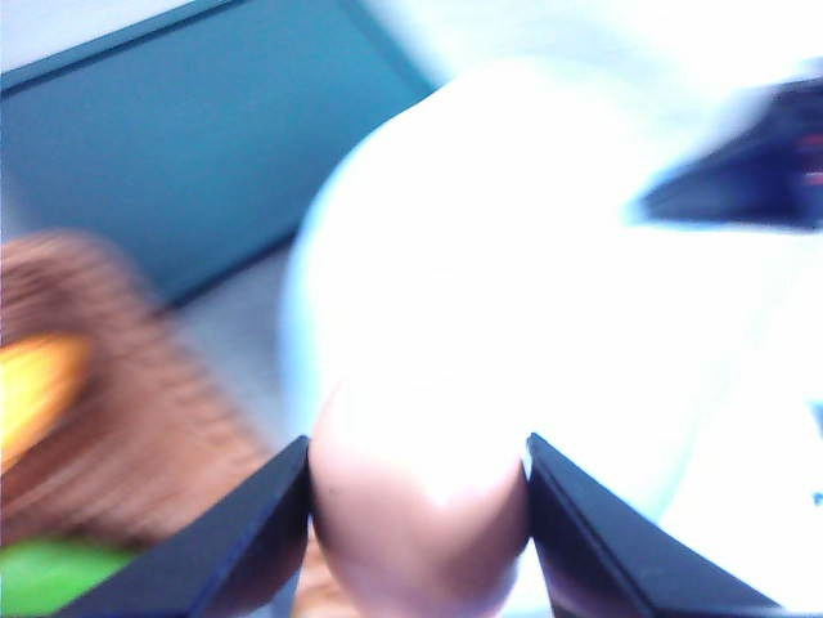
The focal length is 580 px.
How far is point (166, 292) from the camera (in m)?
0.313
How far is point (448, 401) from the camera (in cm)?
10.6
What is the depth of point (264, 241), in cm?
34.1
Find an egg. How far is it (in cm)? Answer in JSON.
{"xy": [421, 509], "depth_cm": 9.7}
